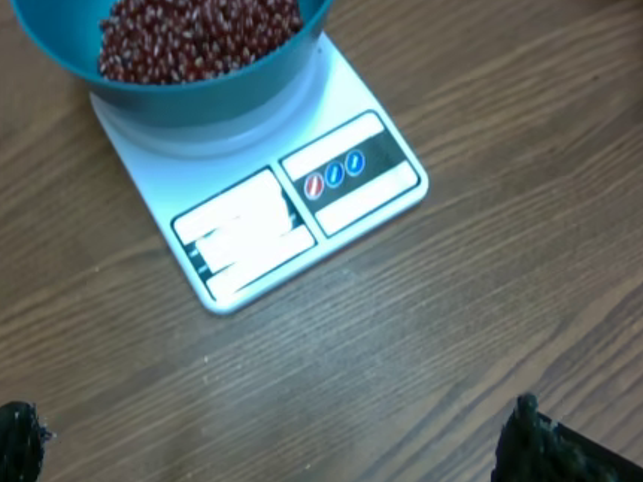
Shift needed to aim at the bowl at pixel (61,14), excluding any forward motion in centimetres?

It needs 11.8 centimetres left and 7.7 centimetres up.

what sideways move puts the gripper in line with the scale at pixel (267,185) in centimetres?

Approximately 0.6 centimetres left.

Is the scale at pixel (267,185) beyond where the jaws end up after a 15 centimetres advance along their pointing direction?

yes

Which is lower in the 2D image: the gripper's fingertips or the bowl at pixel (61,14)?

The gripper's fingertips are lower in the 2D image.

